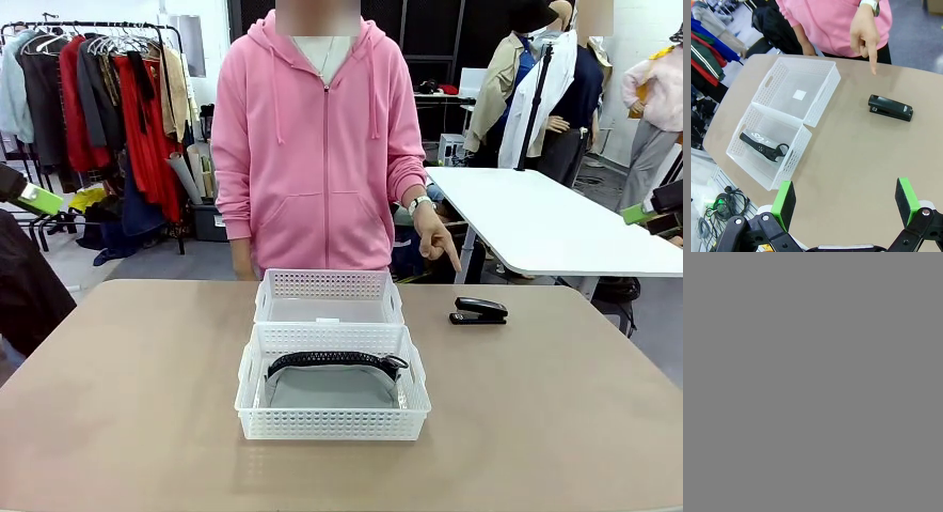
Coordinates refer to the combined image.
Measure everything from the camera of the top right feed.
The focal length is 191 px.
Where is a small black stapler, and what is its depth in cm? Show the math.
Position in the image: (890, 108)
Opposite edges: (868, 102), (913, 114)
Apparent span = √((913 − 868)² + (114 − 102)²) = 47 px
Physical span ≈ 11.9 cm
Depth = focal length × physical span ÷ apparent span = 191 × 11.9 ÷ 47 = 48.4 cm
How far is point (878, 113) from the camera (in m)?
0.519
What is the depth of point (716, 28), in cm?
187.8
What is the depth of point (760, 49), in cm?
198.6
